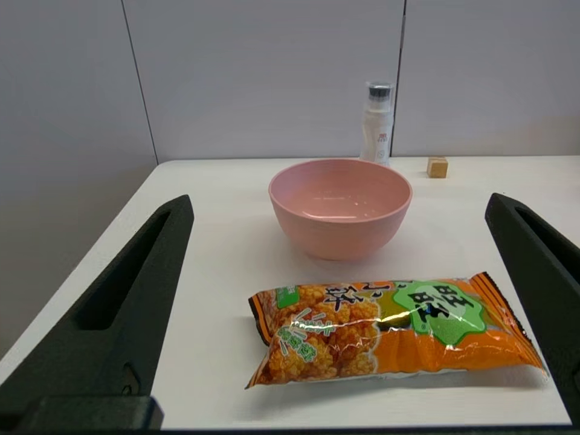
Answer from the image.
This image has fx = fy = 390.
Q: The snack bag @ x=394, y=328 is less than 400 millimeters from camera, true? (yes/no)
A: yes
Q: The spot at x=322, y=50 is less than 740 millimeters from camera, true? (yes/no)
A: yes
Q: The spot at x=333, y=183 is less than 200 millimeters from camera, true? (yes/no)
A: no
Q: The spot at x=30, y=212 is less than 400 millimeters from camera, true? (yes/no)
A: no
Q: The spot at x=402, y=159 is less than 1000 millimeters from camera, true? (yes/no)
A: yes
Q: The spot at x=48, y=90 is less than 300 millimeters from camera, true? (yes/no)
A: no
